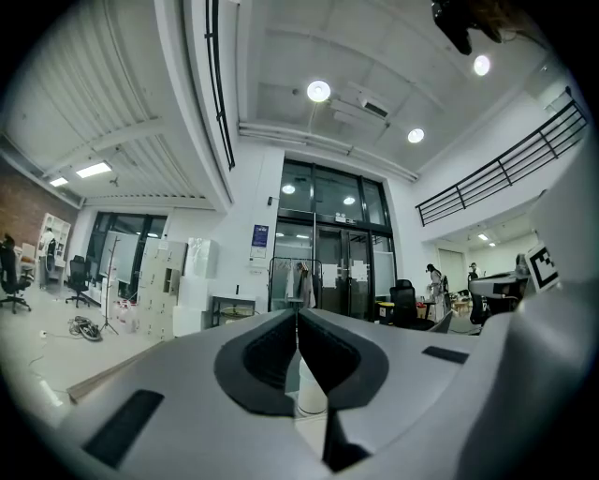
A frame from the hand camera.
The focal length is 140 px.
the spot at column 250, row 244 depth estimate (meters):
2.63
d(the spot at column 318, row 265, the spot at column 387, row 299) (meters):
2.23
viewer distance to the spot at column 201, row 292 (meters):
1.82
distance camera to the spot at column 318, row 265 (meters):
3.07
